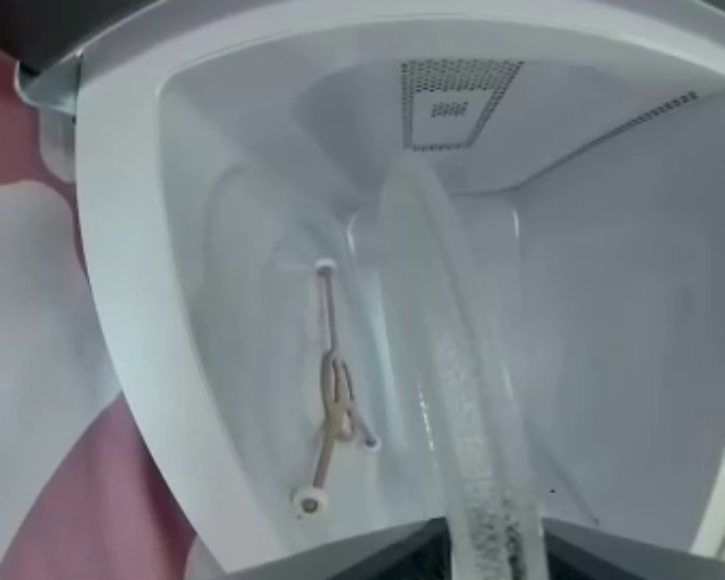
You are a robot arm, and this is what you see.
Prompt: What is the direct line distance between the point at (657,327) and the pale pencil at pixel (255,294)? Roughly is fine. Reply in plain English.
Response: This photo doesn't show any pale pencil.

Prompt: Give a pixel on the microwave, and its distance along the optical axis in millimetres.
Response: (659,320), 113 mm

